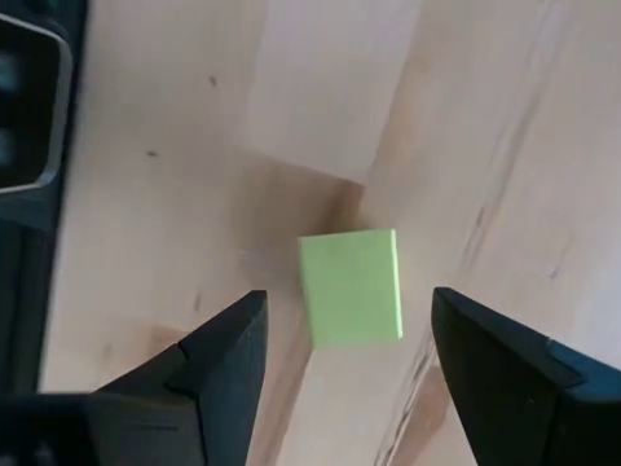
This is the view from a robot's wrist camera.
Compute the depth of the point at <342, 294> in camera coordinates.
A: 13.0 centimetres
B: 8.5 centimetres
A
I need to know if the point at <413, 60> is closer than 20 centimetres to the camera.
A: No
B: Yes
B
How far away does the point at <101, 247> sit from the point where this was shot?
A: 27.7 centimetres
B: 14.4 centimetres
B
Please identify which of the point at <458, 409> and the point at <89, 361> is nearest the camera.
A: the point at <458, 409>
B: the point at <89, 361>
A
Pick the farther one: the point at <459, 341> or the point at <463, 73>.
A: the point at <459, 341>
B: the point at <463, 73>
B
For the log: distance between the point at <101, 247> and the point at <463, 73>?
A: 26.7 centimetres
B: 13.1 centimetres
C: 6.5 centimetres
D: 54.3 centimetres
B
